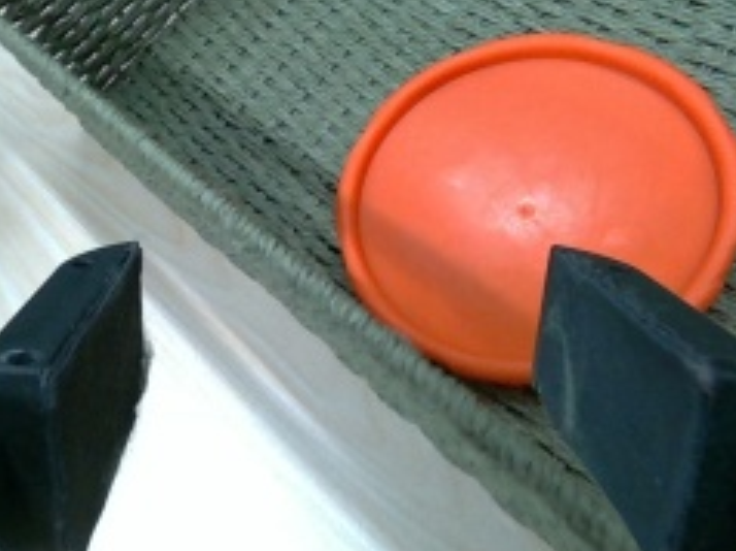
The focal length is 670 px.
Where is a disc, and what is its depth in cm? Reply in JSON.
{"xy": [539, 193], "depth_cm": 26.4}
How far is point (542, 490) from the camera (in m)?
0.13
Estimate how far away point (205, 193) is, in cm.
19.5
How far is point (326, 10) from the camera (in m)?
0.37
